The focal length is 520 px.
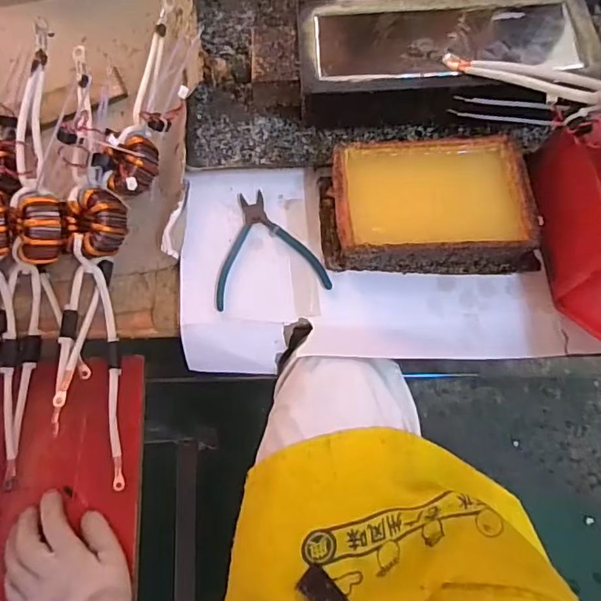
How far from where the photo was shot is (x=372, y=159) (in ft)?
1.850

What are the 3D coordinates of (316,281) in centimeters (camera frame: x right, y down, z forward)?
(1.5, -2.4, 57.8)

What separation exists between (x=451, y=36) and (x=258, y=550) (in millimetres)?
579

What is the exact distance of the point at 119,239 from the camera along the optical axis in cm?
57.2

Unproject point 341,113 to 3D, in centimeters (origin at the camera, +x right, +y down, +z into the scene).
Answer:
(4.9, -23.6, 62.6)

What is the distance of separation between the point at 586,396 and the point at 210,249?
3.709 ft

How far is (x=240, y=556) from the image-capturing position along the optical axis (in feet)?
1.634

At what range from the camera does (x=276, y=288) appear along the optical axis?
1.891 feet

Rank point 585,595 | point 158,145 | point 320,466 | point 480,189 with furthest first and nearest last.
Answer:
point 585,595, point 158,145, point 480,189, point 320,466

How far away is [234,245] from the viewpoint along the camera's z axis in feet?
1.939

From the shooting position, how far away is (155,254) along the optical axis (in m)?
0.611

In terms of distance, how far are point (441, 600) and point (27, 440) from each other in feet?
1.461

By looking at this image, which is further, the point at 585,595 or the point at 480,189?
the point at 585,595

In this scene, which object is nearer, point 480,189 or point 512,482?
point 480,189

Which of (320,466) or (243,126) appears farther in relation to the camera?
(243,126)

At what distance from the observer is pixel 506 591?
480 mm

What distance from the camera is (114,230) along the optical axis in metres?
0.563

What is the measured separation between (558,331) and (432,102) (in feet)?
0.980

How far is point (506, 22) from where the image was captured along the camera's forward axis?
593mm

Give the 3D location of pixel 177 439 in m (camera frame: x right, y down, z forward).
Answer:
(-0.243, 0.261, 1.021)

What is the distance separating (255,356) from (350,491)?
0.547 feet

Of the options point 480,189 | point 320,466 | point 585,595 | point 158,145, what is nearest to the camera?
point 320,466

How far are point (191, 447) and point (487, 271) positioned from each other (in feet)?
2.254
